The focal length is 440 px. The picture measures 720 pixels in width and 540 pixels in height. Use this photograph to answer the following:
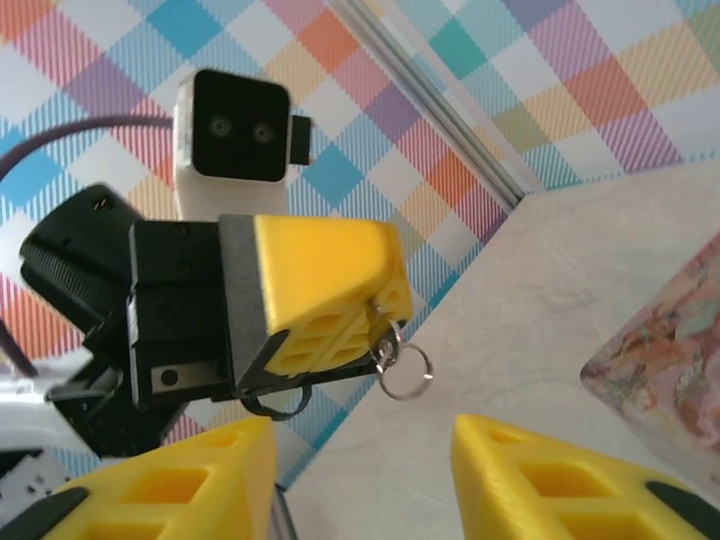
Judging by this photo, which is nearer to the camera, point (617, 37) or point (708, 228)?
point (708, 228)

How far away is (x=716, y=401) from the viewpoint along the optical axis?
0.255 m

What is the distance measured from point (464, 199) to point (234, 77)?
77.9cm

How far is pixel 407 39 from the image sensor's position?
795 mm

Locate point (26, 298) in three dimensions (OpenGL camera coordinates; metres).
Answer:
(-0.487, -0.040, -0.650)

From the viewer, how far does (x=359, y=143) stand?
0.825m

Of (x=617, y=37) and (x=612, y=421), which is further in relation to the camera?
(x=617, y=37)

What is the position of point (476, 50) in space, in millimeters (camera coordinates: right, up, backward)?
(195, 355, -704)

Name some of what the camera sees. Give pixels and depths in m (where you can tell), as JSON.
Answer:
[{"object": "key", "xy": [385, 341], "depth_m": 0.124}, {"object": "tin", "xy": [664, 354], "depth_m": 0.299}, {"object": "wire ring", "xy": [405, 372]}]

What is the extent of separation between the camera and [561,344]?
0.503 metres

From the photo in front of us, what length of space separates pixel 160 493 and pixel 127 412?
0.205m

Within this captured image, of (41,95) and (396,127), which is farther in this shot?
(396,127)

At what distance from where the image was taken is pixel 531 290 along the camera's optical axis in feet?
2.044

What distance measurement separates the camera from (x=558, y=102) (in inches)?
26.40

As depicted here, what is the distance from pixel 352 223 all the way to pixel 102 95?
74.0 cm

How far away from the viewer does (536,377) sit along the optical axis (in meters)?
0.496

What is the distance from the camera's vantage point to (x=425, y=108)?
86.1 cm

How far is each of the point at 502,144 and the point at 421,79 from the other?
0.649 feet
